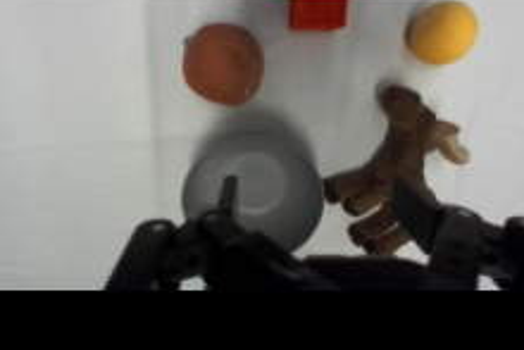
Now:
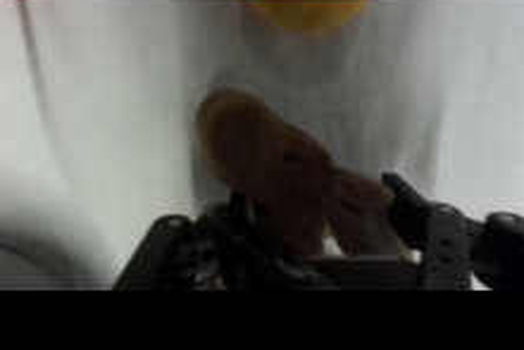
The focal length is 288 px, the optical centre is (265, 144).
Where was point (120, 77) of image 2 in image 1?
[343, 74]
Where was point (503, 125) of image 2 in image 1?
[504, 111]
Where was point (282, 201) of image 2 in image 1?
[416, 127]
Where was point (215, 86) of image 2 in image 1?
[381, 82]
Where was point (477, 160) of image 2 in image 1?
[490, 126]
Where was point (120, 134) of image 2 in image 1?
[337, 98]
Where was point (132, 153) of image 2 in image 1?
[339, 107]
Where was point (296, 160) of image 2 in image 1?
[424, 113]
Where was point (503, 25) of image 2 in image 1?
[510, 66]
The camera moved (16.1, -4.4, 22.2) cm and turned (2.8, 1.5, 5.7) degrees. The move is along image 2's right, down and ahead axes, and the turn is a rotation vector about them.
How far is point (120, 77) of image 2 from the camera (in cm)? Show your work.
In image 1: (343, 74)
Lens distortion: small
Corrected for the turn = (343, 74) rotated by (-2.8, -1.5, -5.7) degrees = (328, 82)
Parallax in x = 328 - 120 = 208 px
Pixels from centre = 328 - 265 = 63 px
Depth = (focal length * move right - pixels from centre * move ahead) / parallax = (288 * 16.1 - 63 * 22.2) / 208 = (4636.8 - 1398.6) / 208 = 3238.2 / 208 = 15.6 cm
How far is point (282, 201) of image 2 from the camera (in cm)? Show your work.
In image 1: (416, 127)
Lens distortion: small
Corrected for the turn = (416, 127) rotated by (-2.8, -1.5, -5.7) degrees = (404, 127)
Parallax in x = 404 - 282 = 122 px
Pixels from centre = 404 - 265 = 139 px
Depth = (focal length * move right - pixels from centre * move ahead) / parallax = (288 * 16.1 - 139 * 22.2) / 122 = (4636.8 - 3085.8) / 122 = 1551 / 122 = 12.7 cm
